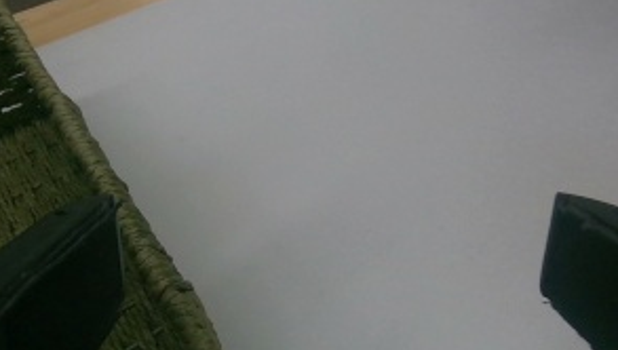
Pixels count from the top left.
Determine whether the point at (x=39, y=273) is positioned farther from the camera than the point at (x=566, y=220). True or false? false
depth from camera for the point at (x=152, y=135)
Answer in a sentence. From the viewpoint of this photo, the point at (x=152, y=135) is 12.0 inches away.
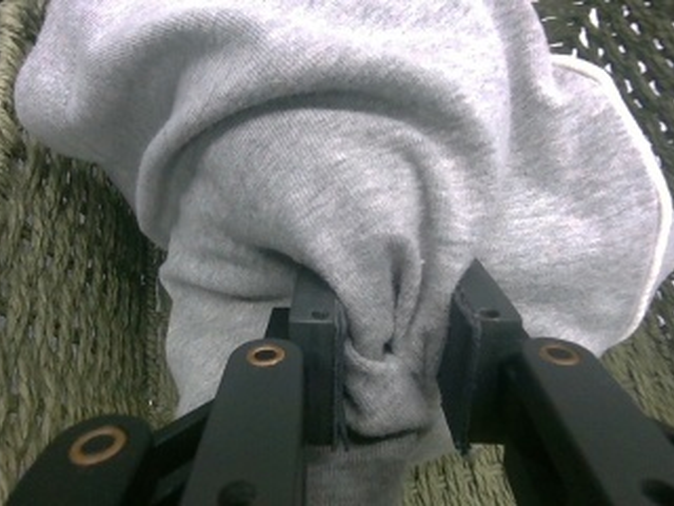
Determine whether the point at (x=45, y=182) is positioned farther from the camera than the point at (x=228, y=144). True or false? true
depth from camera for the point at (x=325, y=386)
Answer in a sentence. From the viewpoint of this photo, the point at (x=325, y=386) is 3.0 inches away.
